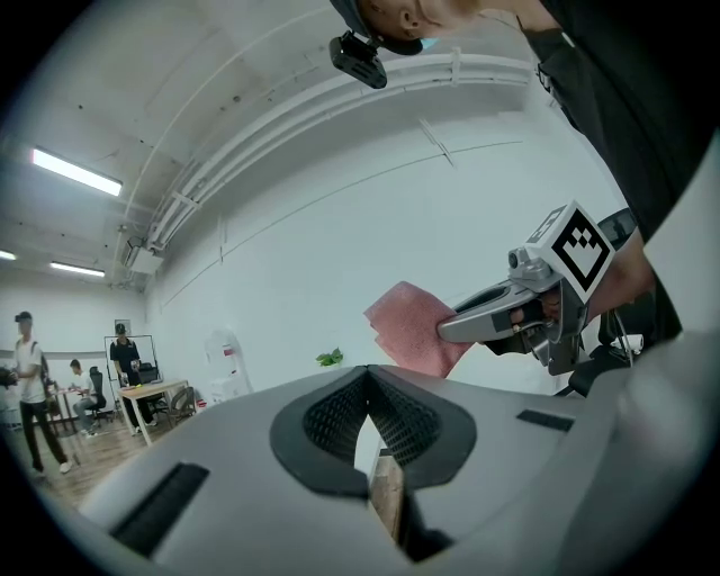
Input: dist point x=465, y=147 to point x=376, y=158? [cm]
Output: 81 cm
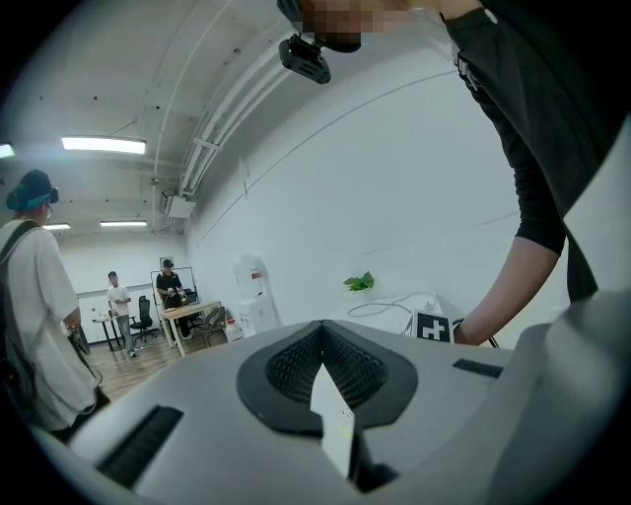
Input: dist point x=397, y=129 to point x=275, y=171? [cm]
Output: 119 cm
